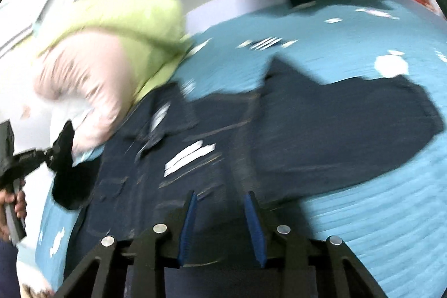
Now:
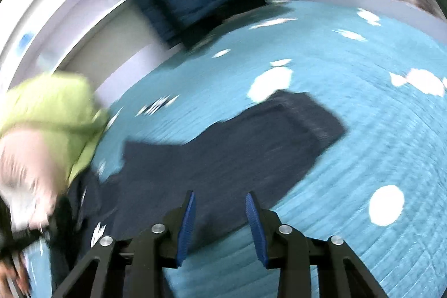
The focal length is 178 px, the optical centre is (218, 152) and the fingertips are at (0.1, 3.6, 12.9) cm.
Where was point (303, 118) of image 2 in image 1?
[426, 105]
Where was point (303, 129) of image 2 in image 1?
[426, 112]
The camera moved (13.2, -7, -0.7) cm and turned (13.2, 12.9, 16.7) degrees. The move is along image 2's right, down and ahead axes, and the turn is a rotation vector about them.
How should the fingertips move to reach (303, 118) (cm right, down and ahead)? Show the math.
Same point in image 1: (426, 105)
Lens distortion: too large to triangulate
Depth by eye ≈ 19.0 cm
Right of the camera ≈ 10.1 cm
Down from the camera ≈ -4.0 cm
From the fingertips = (right, down, depth) − fingertips = (10.1, -4.0, 19.0) − (0.1, 3.6, 12.9) = (10.0, -7.6, 6.1) cm
Is that point where the fingertips would close? no
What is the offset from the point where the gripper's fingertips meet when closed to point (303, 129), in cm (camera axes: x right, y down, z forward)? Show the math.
Same point in image 1: (426, 112)
Lens distortion: too large to triangulate
Depth by eye ≈ 18.3 cm
Right of the camera ≈ 9.6 cm
Down from the camera ≈ -2.6 cm
From the fingertips = (right, down, depth) − fingertips = (9.6, -2.6, 18.3) − (0.1, 3.6, 12.9) = (9.5, -6.2, 5.4) cm
Is that point where the fingertips would close? no
